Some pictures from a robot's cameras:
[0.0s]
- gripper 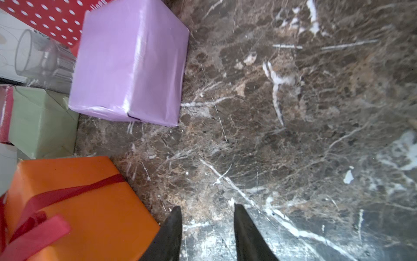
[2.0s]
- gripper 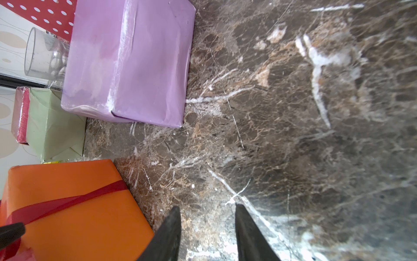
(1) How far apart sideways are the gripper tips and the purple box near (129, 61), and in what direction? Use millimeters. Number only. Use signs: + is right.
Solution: -64
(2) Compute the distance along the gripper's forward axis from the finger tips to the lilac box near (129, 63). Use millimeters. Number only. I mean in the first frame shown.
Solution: 103
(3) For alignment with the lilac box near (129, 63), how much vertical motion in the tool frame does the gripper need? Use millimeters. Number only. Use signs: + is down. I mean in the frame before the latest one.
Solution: -77
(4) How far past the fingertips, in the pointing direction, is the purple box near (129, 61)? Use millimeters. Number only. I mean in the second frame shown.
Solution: 64
